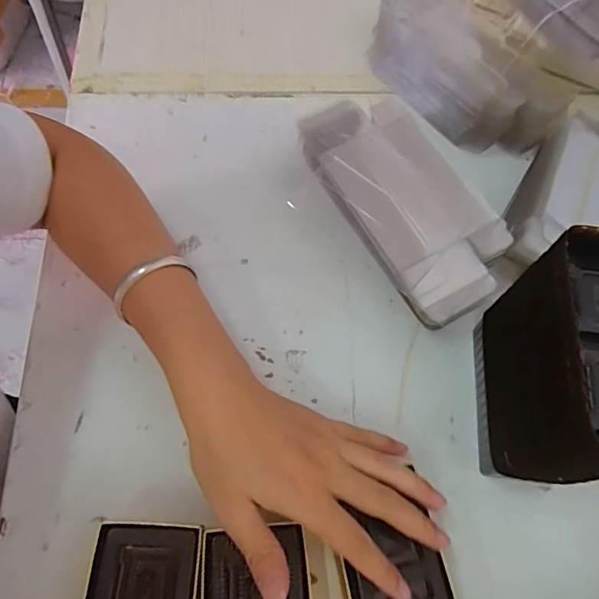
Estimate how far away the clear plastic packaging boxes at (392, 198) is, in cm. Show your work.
Opposite edges: (336, 103), (481, 302)
Actual size ~ 19.5 cm
Apparent size = sqrt((481 - 336)**2 + (302 - 103)**2) = 246 px
Focal length ~ 480 px
Depth = focal length * actual size / apparent size = 480 * 19.5 / 246 = 38.0 cm
